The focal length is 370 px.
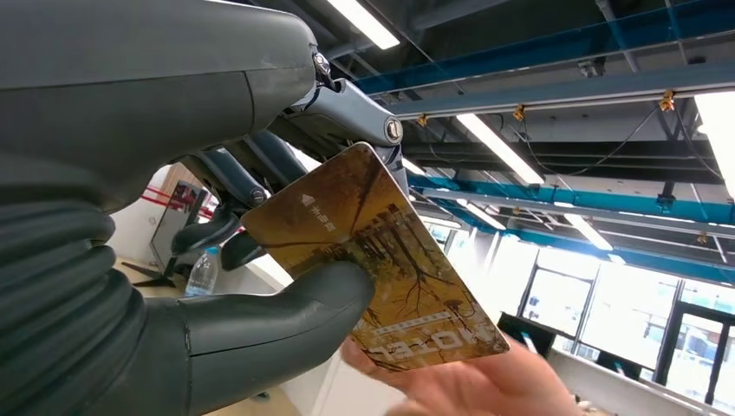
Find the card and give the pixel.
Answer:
(382, 269)

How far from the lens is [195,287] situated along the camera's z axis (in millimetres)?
881
